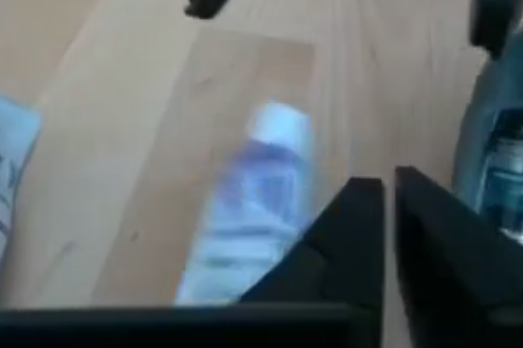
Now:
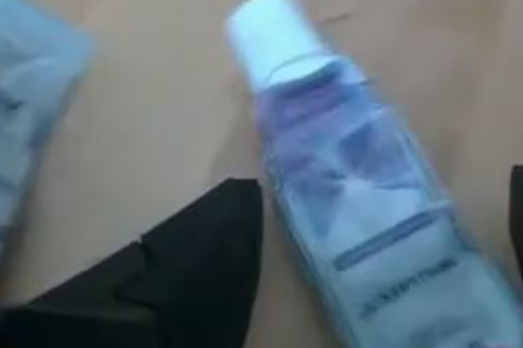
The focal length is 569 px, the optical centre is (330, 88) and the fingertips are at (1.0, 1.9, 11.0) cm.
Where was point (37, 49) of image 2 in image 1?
[6, 124]
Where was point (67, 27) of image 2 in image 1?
[21, 111]
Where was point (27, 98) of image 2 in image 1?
[5, 155]
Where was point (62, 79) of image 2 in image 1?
[23, 143]
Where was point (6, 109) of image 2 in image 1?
out of view
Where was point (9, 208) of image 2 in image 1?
[8, 217]
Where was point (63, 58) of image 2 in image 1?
[21, 133]
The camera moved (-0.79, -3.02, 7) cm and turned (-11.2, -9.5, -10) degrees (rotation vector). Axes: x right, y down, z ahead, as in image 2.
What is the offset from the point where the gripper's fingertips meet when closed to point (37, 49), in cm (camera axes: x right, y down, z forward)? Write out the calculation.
Match in image 1: (6, 124)
Lens distortion: small
With the camera's turn undone = (6, 124) rotated by (11.2, 9.5, 10) degrees = (125, -32)
Shift in x = 125 - 37 = 88 px
Pixels from centre = 125 - 330 = -205 px
Depth = (focal length * move right - pixels from centre * move ahead) / shift = (569 * (-0.79) - (-205) * 7) / 88 = (-449.51 - (-1435)) / 88 = 985.49 / 88 = 11.2 cm
Right of the camera = (x - centre x) * depth / focal length = (37 - 330) * 11.2 / 569 = -5.8 cm
Down from the camera = (y - centre y) * depth / focal length = (49 - 88) * 11.2 / 569 = -0.8 cm
Offset = (right, down, depth) - fingertips = (-5.8, -0.8, 11.2) - (1.0, 1.9, 11.0) = (-6.8, -2.7, 0.2) cm
If I closed now, would that point be between the fingertips? no
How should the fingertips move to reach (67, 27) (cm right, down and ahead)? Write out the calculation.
Match in image 1: (21, 111)
Lens distortion: small
With the camera's turn undone = (21, 111) rotated by (11.2, 9.5, 10) degrees = (139, -42)
Shift in x = 139 - 67 = 72 px
Pixels from centre = 139 - 330 = -191 px
Depth = (focal length * move right - pixels from centre * move ahead) / shift = (569 * (-0.79) - (-191) * 7) / 72 = (-449.51 - (-1337)) / 72 = 887.49 / 72 = 12.3 cm
Right of the camera = (x - centre x) * depth / focal length = (67 - 330) * 12.3 / 569 = -5.7 cm
Down from the camera = (y - centre y) * depth / focal length = (27 - 88) * 12.3 / 569 = -1.3 cm
Offset = (right, down, depth) - fingertips = (-5.7, -1.3, 12.3) - (1.0, 1.9, 11.0) = (-6.7, -3.2, 1.3) cm
If I closed now, would that point be between the fingertips? no
